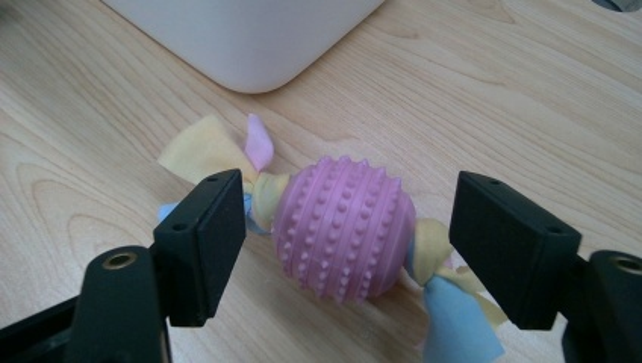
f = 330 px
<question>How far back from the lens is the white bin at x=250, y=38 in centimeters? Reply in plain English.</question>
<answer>Around 15.3 cm.</answer>
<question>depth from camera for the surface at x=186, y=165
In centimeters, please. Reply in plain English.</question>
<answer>That's 13.1 cm.</answer>
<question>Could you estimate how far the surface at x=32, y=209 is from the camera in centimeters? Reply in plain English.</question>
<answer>Estimated at 15.9 cm.</answer>
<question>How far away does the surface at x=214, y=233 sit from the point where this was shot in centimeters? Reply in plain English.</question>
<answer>That's 7.6 cm.</answer>
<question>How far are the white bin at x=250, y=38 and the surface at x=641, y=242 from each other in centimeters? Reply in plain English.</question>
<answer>~21.9 cm</answer>
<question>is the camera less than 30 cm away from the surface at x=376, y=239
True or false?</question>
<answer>true</answer>
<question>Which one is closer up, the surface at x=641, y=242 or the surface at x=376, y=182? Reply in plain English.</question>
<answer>The nearer one is the surface at x=376, y=182.</answer>
